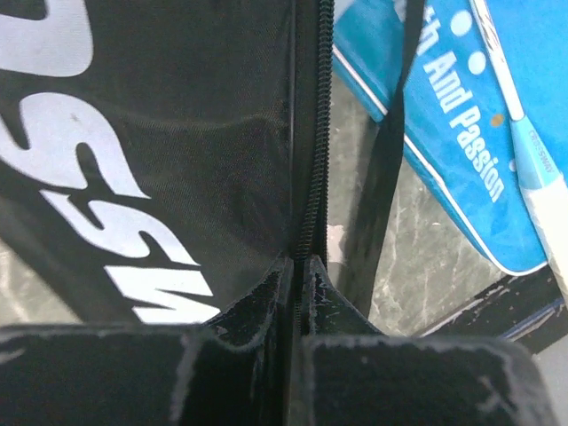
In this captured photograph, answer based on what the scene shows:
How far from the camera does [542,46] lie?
20.5 cm

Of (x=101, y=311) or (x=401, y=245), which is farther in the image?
(x=401, y=245)

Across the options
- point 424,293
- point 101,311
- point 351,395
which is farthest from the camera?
point 424,293

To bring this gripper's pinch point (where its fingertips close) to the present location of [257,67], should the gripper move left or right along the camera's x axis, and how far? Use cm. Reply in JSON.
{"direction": "left", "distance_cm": 1.9}

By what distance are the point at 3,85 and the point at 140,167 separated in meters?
0.065

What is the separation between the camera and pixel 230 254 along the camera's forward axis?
229mm

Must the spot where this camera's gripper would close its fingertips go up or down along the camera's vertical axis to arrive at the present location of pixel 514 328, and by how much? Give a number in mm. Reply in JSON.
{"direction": "down", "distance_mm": 88}

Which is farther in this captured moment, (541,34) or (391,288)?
(391,288)

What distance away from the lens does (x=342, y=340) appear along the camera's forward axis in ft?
0.110

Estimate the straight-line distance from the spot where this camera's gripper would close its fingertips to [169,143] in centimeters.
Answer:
9.9

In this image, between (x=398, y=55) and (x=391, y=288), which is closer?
(x=398, y=55)

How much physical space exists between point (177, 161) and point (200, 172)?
13mm

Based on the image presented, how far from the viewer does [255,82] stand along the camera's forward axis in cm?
18.6

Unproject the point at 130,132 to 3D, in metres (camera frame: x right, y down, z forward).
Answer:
(-0.076, -0.040, 0.197)

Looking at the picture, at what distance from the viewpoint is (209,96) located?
0.190m

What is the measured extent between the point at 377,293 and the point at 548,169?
140mm

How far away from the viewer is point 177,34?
0.576 ft

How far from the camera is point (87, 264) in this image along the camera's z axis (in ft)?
0.735

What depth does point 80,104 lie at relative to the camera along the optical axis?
189 millimetres

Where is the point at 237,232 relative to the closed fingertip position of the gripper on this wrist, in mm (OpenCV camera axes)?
(-33, -7, 73)

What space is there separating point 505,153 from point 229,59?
0.177 metres

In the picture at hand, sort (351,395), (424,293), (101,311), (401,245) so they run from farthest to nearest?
(424,293) > (401,245) > (101,311) > (351,395)

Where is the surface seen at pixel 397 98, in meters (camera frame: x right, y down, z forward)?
(0.061, -0.062, 0.201)

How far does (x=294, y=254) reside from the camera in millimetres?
140

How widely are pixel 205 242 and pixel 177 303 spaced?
4.7 cm

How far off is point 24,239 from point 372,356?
0.751ft

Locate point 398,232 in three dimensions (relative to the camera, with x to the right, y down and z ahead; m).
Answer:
(0.080, 0.014, 0.259)
